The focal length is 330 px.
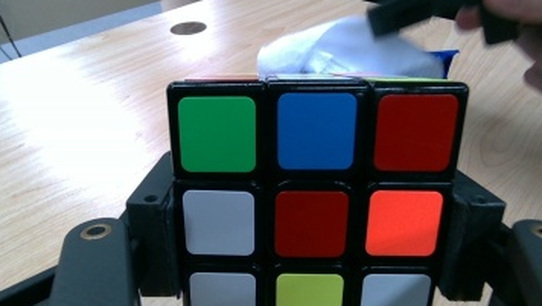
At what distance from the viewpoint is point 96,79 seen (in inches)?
13.65

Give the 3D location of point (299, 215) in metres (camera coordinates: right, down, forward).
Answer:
(0.006, 0.014, 0.076)

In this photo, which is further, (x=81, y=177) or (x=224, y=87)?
(x=81, y=177)

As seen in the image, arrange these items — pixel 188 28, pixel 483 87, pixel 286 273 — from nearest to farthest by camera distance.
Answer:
pixel 286 273 < pixel 483 87 < pixel 188 28

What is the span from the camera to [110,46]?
0.413 m

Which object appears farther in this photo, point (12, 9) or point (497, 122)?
point (12, 9)

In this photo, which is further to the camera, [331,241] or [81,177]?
[81,177]

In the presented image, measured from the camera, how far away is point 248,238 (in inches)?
3.04

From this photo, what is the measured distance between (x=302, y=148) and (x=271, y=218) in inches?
0.70

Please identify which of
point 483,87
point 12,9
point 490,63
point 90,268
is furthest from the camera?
point 12,9

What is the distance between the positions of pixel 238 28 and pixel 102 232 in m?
0.423

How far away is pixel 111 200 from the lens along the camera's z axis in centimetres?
21.7

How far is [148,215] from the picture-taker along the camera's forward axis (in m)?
0.072

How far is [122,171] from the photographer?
0.782 feet

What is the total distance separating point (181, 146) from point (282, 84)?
2.6 cm

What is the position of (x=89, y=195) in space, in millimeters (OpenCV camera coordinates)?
(-124, 29, 221)

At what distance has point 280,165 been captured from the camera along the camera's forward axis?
73mm

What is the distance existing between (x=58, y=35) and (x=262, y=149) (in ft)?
5.538

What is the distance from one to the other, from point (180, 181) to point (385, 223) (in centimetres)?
4.8

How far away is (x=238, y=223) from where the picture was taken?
0.251ft

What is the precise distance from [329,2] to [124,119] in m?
0.383

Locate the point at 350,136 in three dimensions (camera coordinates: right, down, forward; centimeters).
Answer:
(1.7, -0.4, 7.1)

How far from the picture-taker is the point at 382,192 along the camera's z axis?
0.243 feet
